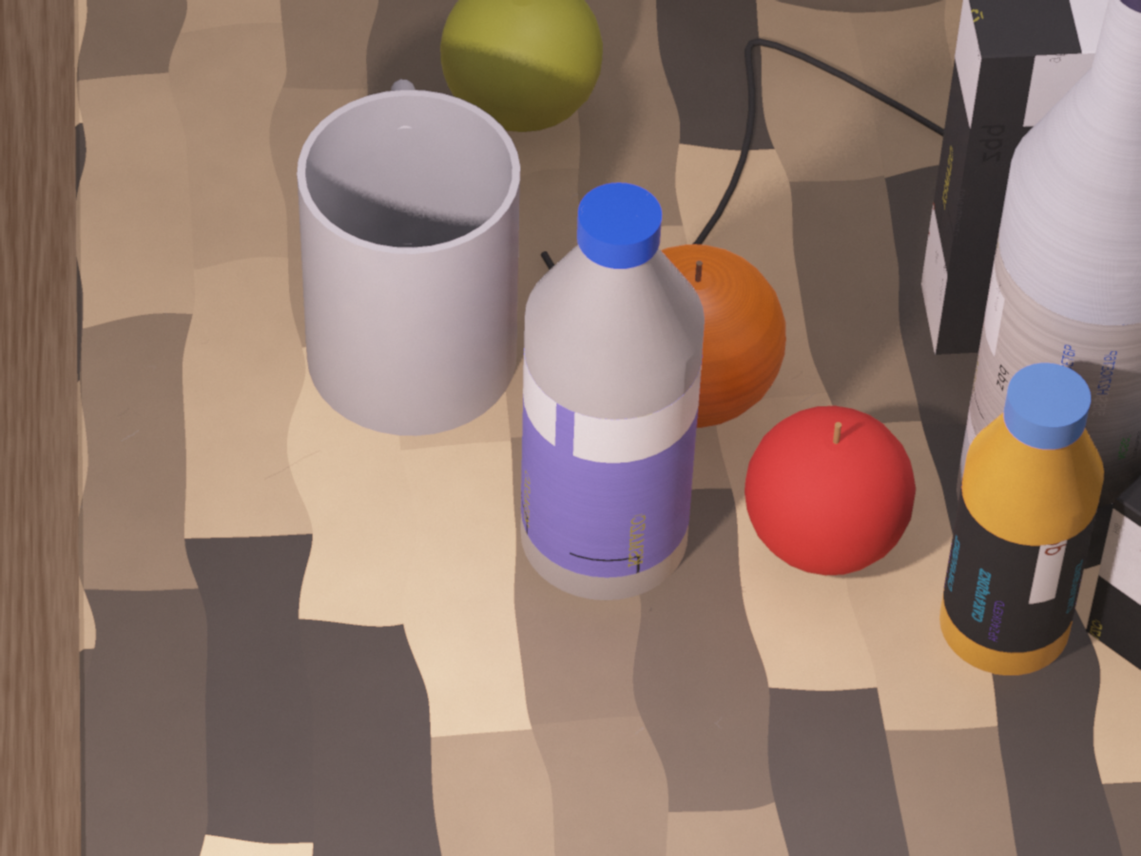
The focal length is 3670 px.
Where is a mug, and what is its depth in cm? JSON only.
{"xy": [403, 304], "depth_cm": 142.3}
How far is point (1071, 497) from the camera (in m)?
1.341
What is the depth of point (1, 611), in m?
2.291
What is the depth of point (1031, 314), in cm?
134.6
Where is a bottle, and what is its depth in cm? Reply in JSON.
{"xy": [610, 404], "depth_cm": 134.2}
